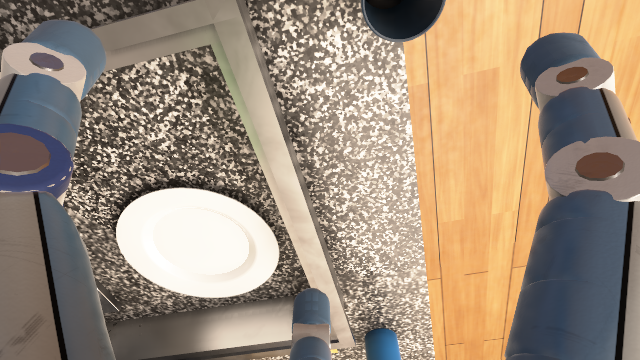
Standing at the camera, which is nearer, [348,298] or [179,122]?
[179,122]

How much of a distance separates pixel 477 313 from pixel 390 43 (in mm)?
2314

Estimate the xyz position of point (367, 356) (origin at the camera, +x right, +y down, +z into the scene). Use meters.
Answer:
(0.097, 0.359, 0.740)

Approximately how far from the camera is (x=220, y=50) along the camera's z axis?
33.0cm

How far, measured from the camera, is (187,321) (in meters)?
0.710

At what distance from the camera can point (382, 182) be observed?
1.753ft

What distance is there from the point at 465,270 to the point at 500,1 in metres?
1.397

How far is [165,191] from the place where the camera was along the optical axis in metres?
0.522

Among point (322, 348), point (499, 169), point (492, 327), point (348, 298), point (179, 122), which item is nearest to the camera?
point (322, 348)

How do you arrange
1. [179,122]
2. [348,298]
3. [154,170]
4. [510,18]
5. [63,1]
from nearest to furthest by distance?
[63,1], [179,122], [154,170], [348,298], [510,18]

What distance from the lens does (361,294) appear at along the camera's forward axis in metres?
0.697

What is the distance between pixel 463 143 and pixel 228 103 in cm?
130.3

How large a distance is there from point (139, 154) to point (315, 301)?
0.425 meters

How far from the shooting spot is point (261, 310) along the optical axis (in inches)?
27.13

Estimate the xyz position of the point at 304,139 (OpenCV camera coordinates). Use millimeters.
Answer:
(-21, -55, 490)

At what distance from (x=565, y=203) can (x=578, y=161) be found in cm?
1.1

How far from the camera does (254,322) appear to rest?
2.205ft

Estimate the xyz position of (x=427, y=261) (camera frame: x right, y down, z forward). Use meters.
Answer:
(0.590, 0.447, 1.995)

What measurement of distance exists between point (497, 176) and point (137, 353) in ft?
5.040

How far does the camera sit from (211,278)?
0.653 m

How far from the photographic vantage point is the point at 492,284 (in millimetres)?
2116

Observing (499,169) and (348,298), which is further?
(499,169)

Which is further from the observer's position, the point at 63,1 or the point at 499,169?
the point at 499,169
